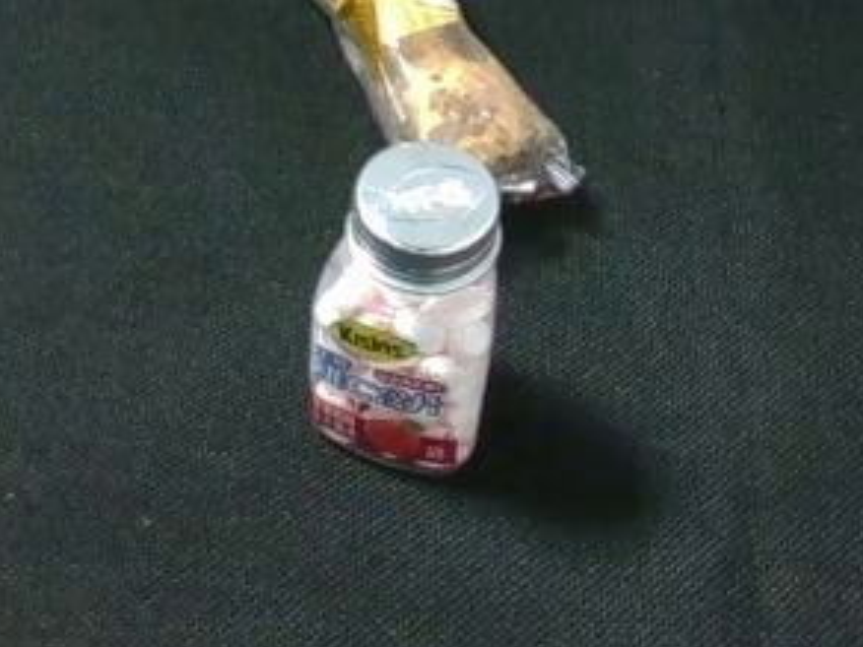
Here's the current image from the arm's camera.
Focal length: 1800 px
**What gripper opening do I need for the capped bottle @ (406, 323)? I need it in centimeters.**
About 4.1 cm.

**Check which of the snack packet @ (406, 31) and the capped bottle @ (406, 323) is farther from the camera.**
The snack packet.

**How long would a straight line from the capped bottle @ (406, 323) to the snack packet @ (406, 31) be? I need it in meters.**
About 0.111 m.

